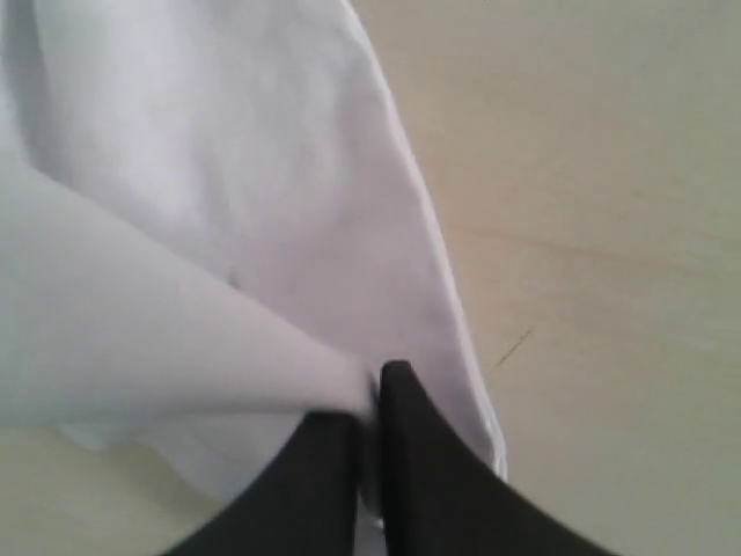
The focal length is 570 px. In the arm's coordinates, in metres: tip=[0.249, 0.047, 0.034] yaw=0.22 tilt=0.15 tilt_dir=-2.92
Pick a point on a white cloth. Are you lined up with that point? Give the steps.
White cloth: pixel (227, 136)
Where the gripper would land: (387, 322)
Gap right in the picture ≈ -0.046 m
Gap up in the picture ≈ 0.047 m
Picture right, in the arm's axes = (cos(yaw), sin(yaw)) = (cos(0.22), sin(0.22)) = (0.976, 0.218)
Picture up, in the arm's axes = (-sin(yaw), cos(yaw)) = (-0.218, 0.976)
Move = gap right · picture right + gap up · picture up = -0.046 · (0.976, 0.218) + 0.047 · (-0.218, 0.976) = (-0.055, 0.036) m
Target = tip + move = (0.249, 0.047) + (-0.055, 0.036) = (0.194, 0.083) m
Distance to move = √((-0.055)² + 0.036²) = 0.066 m
Lined up (within 0.02 m)? 0.066 ≥ 0.02, so no
